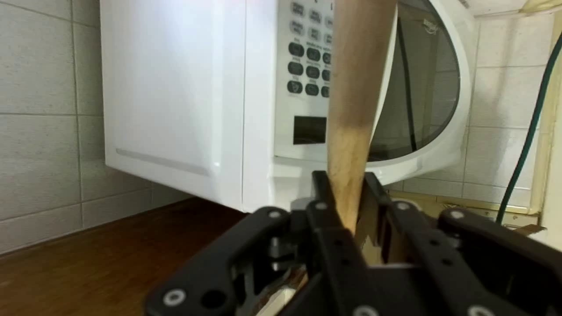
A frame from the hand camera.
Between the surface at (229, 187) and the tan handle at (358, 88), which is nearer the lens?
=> the tan handle at (358, 88)
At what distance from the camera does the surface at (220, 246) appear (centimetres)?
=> approximately 10.1 centimetres
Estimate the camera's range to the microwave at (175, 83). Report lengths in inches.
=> approximately 10.6 inches
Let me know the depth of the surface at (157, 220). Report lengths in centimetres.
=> approximately 44.6 centimetres
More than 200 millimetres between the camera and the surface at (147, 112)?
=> yes
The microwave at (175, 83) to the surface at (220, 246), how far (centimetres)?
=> approximately 20.4 centimetres
